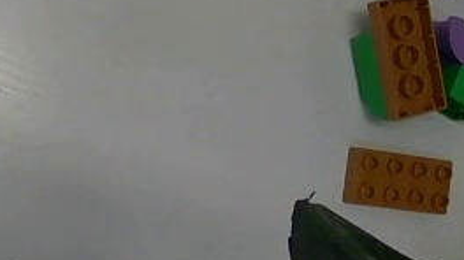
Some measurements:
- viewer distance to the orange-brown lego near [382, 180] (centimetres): 38
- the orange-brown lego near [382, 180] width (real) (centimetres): 3
